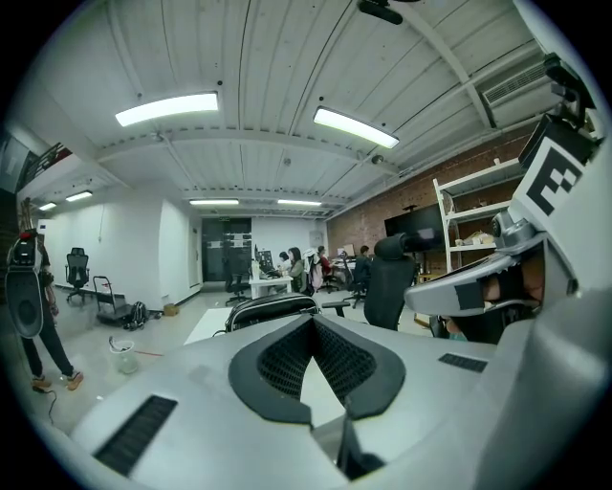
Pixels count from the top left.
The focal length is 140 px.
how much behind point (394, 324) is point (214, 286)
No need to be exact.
11 ft
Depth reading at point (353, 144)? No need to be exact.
7 ft
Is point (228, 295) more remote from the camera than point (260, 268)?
Yes
